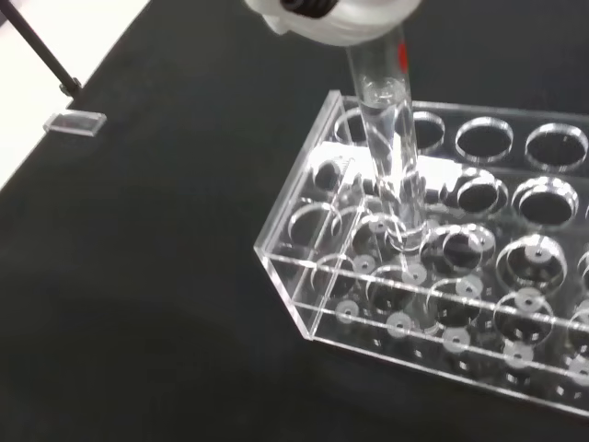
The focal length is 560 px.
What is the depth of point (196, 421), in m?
0.25
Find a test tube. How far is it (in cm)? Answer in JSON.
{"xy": [377, 60], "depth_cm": 16.6}
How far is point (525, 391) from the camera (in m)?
0.22
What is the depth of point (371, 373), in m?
0.24
